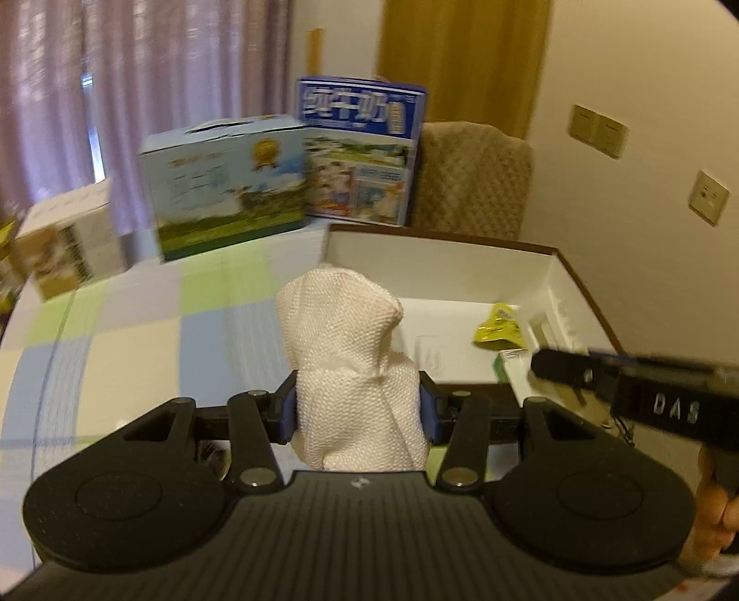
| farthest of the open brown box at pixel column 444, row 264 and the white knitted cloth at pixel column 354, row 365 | the open brown box |
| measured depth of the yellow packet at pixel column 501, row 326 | 0.46 m |
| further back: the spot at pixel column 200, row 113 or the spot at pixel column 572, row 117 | the spot at pixel column 200, row 113 |
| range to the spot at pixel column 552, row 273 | 0.47 m |
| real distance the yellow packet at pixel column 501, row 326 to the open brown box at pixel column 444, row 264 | 0.12 m |
